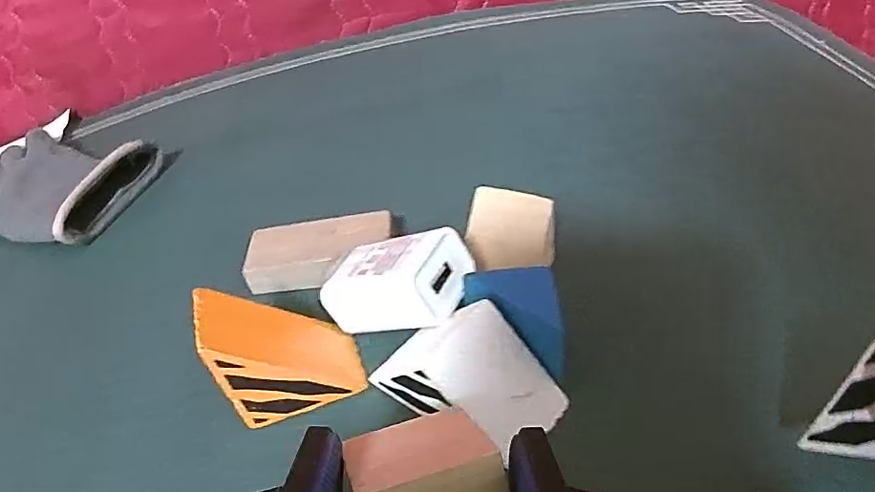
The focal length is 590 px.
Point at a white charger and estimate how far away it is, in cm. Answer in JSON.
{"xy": [394, 278], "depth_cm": 18.0}
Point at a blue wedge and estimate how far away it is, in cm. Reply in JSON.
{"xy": [523, 307], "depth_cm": 16.7}
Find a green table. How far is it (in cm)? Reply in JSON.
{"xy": [619, 96], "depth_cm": 31.6}
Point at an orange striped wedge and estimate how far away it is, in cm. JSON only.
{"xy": [275, 354], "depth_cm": 17.5}
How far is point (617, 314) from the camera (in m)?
0.198
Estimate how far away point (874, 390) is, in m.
0.102
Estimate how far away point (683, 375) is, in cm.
17.4
